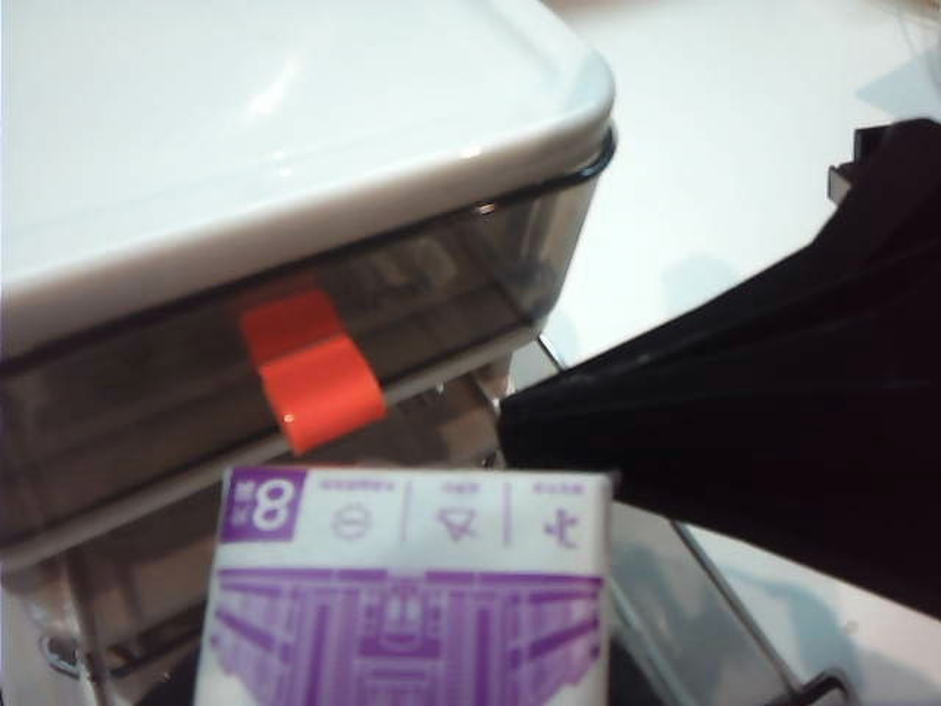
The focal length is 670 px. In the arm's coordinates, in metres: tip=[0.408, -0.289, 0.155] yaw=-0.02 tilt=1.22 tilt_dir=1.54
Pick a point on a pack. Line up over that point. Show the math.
Pack: at (405, 590)
Spot straight below the gripper: (417, 622)
Gap right in the image ≈ -0.001 m
Gap up in the image ≈ -0.004 m
Image right, in the arm's axes = (cos(yaw), sin(yaw)) = (cos(-0.02), sin(-0.02)) = (1.000, -0.020)
Image up, in the arm's axes = (-sin(yaw), cos(yaw)) = (0.020, 1.000)
Move = gap right · image right + gap up · image up = -0.001 · (1.000, -0.020) + (-0.004) · (0.020, 1.000) = (-0.001, -0.004) m
Target = tip + move = (0.408, -0.289) + (-0.001, -0.004) = (0.407, -0.293) m
Length of the move = √((-0.001)² + (-0.004)²) = 0.004 m
Lined up to begin with (within 0.02 m)? 0.004 < 0.02, so yes
